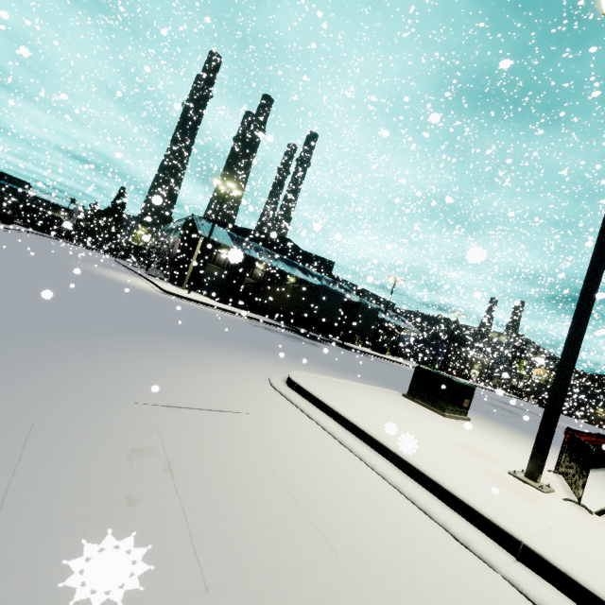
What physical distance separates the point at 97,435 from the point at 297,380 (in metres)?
4.19

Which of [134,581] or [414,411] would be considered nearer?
[134,581]

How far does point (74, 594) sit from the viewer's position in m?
1.49

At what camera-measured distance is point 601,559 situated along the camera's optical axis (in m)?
3.17

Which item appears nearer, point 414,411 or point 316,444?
point 316,444

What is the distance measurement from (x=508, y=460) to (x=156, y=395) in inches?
262

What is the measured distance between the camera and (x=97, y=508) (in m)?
2.02

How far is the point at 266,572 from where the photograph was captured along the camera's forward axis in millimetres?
1971

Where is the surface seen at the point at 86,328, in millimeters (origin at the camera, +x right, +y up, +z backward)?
(-4354, -524, -6098)

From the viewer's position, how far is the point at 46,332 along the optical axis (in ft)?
16.6

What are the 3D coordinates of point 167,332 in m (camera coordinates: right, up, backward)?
(-3.75, -0.83, -8.43)

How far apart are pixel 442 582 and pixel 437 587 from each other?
0.11 metres

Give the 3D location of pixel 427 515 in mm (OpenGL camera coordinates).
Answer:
(1397, -2377, -3373)

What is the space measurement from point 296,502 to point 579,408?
83.2 metres

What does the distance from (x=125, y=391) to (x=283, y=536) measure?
2693 mm

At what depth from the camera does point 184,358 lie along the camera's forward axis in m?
6.36

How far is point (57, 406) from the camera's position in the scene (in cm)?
302

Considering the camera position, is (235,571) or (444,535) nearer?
(235,571)

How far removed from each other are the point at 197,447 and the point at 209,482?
554 mm

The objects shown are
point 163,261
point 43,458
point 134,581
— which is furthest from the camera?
point 163,261

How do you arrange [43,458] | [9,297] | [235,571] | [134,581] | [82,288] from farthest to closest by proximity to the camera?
1. [82,288]
2. [9,297]
3. [43,458]
4. [235,571]
5. [134,581]

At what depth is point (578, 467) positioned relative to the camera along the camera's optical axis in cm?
511

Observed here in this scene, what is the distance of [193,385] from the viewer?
16.2 ft
